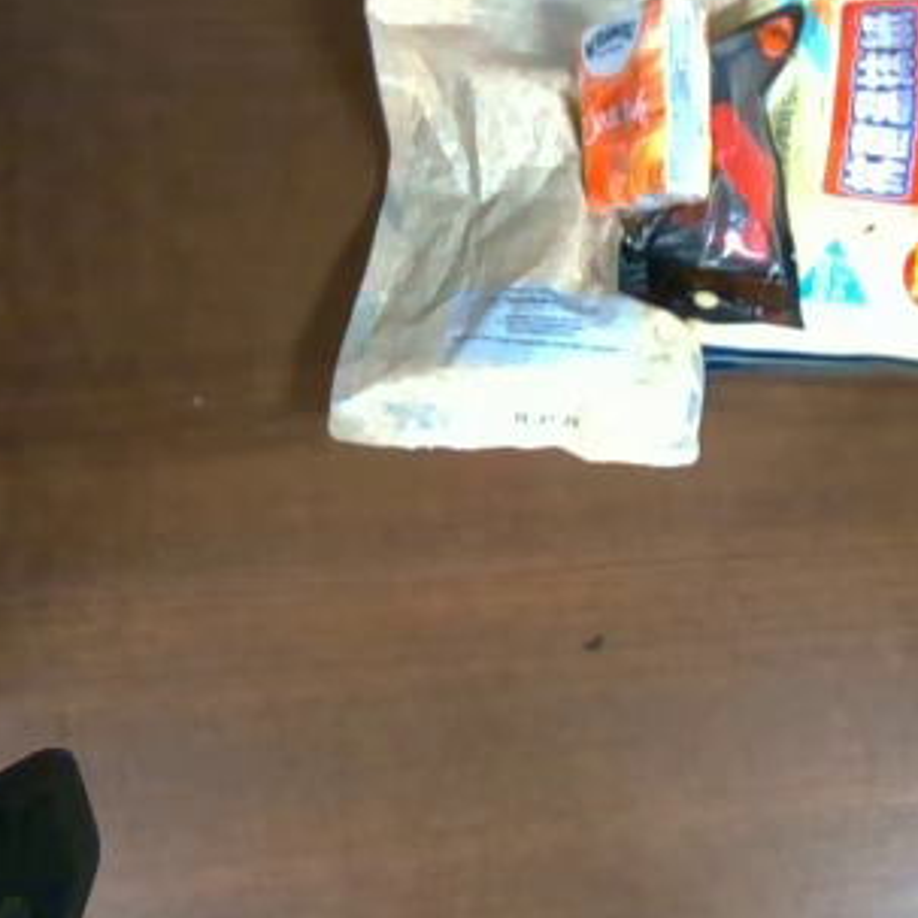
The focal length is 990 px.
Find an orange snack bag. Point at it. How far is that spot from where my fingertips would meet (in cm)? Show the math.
Where the fingertips would meet: at (573, 798), depth ≈ 9.5 cm
Orange snack bag: at (646, 49), depth ≈ 36.9 cm
Forward = object depth − fingertip depth = 36.9 − 9.5 = 27.4 cm
Right of the fingertips ≈ 2.5 cm
Down from the fingertips ≈ -18.4 cm
Total distance = √(forward² + right² + down²) = √(27.4² + 2.5² + (-18.4)²) = 33.1 cm
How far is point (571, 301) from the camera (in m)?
0.382
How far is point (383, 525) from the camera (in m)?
0.402
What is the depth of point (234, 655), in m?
0.389
